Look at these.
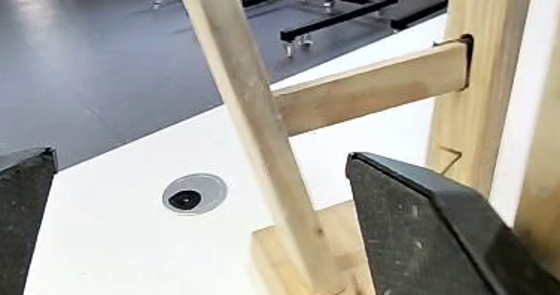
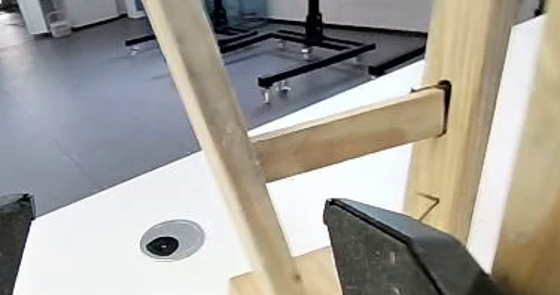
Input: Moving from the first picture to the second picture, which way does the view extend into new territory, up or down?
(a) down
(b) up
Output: (b) up
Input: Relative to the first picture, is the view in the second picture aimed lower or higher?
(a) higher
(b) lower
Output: (a) higher
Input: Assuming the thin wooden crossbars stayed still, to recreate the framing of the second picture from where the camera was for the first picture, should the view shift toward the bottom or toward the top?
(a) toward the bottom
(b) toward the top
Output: (b) toward the top
